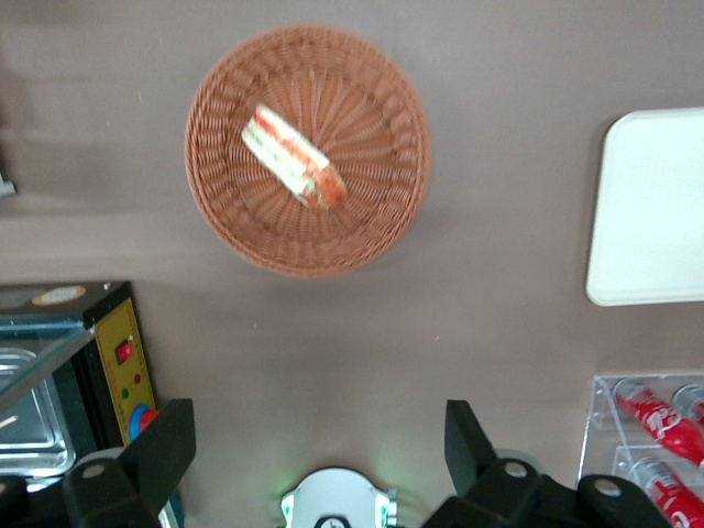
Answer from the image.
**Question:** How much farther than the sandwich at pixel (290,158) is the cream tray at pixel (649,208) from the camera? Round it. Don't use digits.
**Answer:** twelve centimetres

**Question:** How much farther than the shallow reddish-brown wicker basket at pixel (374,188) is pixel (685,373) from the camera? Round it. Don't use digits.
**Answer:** eleven centimetres

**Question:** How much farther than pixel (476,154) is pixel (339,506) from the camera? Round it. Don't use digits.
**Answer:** ten centimetres

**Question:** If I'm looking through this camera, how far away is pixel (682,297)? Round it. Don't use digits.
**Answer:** sixty-two centimetres

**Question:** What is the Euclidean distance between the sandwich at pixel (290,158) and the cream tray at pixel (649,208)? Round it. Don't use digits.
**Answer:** forty-nine centimetres

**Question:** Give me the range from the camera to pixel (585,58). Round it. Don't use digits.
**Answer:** fifty-two centimetres

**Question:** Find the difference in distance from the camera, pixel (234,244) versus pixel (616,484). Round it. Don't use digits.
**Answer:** forty-five centimetres

